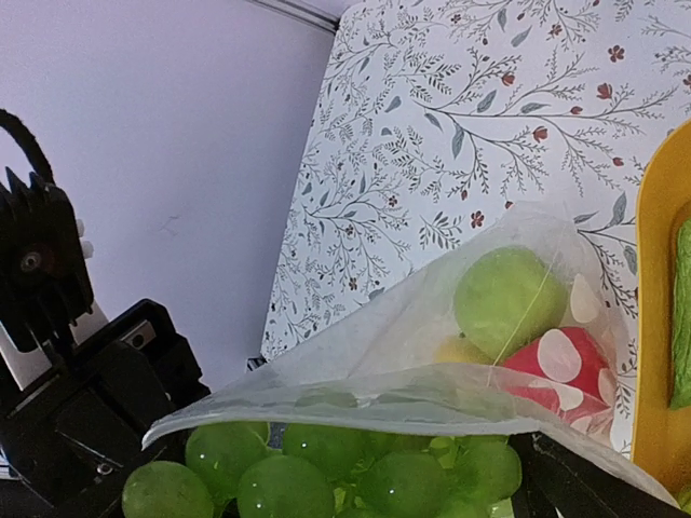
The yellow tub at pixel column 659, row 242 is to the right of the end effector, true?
yes

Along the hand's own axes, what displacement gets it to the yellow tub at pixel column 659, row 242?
right 18.0 cm, then up 2.6 cm, then forward 8.6 cm

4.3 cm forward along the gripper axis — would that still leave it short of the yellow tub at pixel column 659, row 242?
yes

